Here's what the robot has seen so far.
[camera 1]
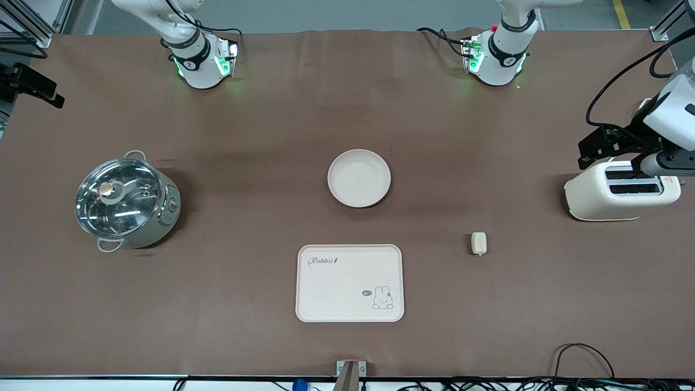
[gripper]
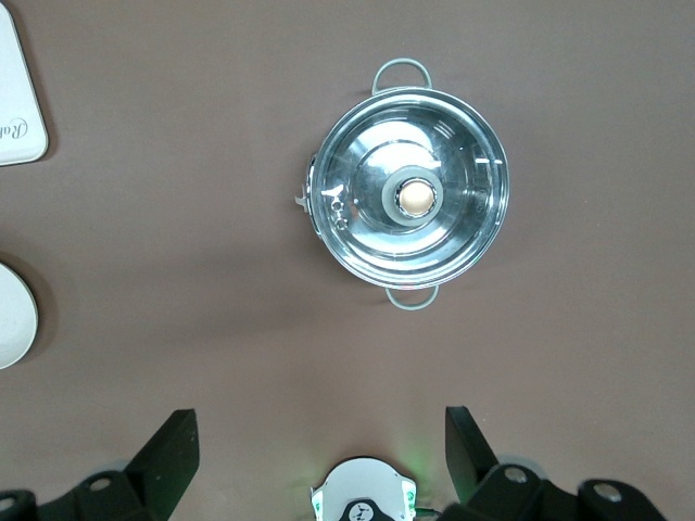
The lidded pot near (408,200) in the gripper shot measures 24.1 centimeters across.
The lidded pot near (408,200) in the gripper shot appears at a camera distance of 46.0 centimeters.
